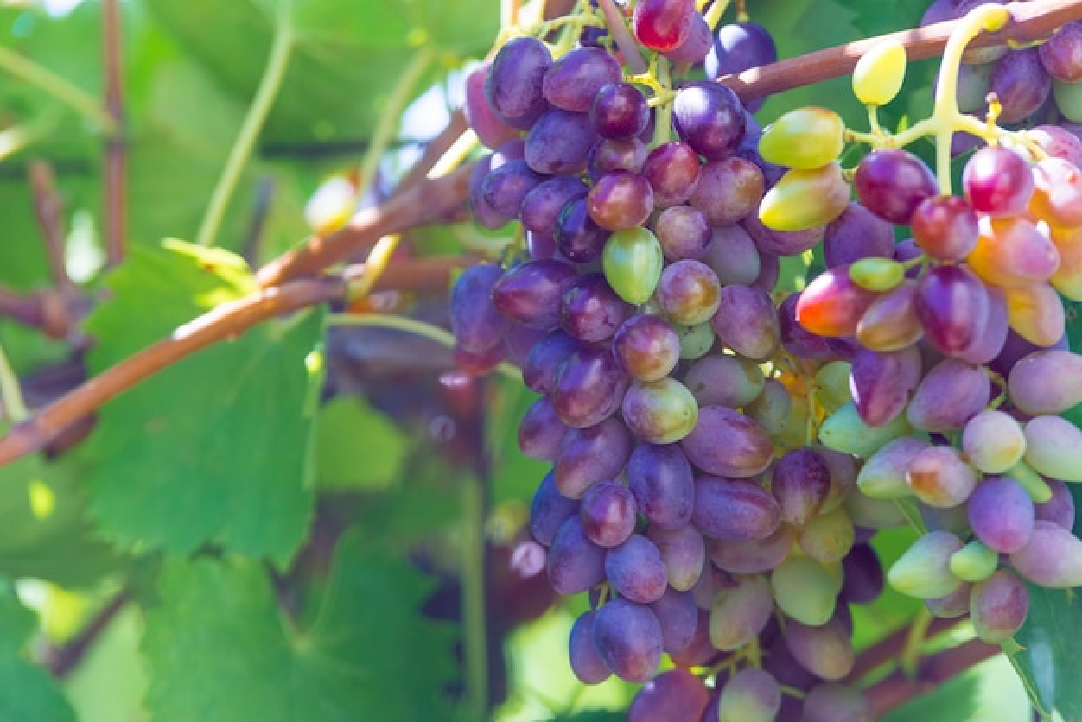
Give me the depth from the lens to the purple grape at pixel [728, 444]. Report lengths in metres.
That's 0.500 m.
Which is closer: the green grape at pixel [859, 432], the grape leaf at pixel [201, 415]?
Should be the green grape.
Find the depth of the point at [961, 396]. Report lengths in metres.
The depth is 0.472 m.
